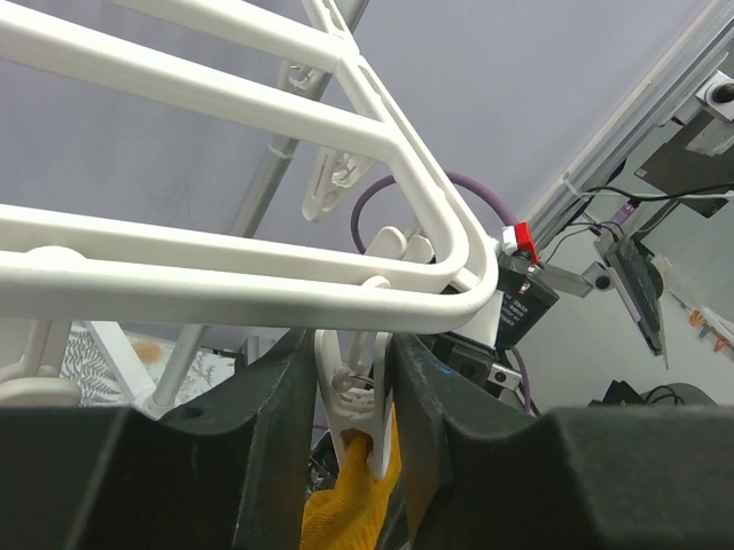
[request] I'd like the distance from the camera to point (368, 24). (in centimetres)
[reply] The z-distance from the camera to point (368, 24) is 47.2 cm.
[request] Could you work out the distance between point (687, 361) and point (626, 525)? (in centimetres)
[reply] Point (687, 361) and point (626, 525) sit about 246.3 cm from each other.
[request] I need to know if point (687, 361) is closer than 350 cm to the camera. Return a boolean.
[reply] True
